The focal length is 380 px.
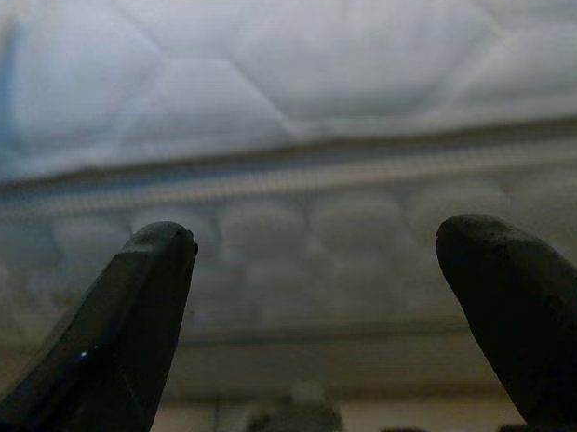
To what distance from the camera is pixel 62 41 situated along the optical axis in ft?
0.69

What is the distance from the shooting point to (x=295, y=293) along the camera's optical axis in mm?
351

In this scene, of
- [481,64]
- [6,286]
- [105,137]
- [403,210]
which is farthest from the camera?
[6,286]

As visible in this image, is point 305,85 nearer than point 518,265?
No

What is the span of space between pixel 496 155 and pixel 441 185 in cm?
3.6

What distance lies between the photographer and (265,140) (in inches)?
8.72

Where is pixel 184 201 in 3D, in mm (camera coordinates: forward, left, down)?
(259, 71, -10)

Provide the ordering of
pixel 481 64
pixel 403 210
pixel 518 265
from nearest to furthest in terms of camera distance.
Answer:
pixel 518 265, pixel 481 64, pixel 403 210

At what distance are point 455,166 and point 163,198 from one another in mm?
192

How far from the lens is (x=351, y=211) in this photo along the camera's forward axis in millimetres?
263

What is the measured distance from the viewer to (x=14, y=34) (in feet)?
0.70

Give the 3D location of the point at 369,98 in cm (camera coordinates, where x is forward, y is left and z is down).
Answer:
(20.3, -4.4, -6.4)

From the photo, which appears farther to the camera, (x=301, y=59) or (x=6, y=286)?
(x=6, y=286)

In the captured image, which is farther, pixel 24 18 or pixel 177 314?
pixel 24 18

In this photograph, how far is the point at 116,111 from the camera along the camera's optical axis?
0.21 meters

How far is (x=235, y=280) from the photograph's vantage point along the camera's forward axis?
0.33 meters

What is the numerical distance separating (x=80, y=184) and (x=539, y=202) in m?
0.31

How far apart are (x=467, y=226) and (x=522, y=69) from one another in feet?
0.48

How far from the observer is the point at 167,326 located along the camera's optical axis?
0.259ft

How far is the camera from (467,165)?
0.756 feet

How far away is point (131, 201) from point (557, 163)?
0.905 ft

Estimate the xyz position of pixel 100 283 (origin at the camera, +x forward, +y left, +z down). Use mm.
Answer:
(69, 34, 13)

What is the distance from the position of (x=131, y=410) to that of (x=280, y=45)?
180 millimetres
